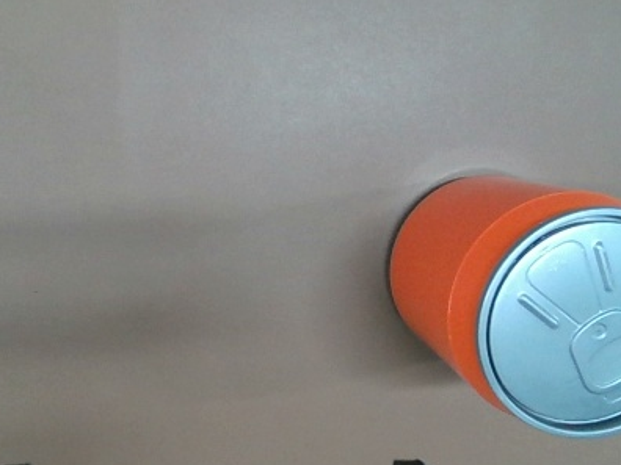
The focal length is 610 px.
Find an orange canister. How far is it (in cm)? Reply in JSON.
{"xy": [566, 301], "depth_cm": 41.3}
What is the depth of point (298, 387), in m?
0.64
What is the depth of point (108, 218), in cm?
59.5
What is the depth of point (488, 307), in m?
0.41
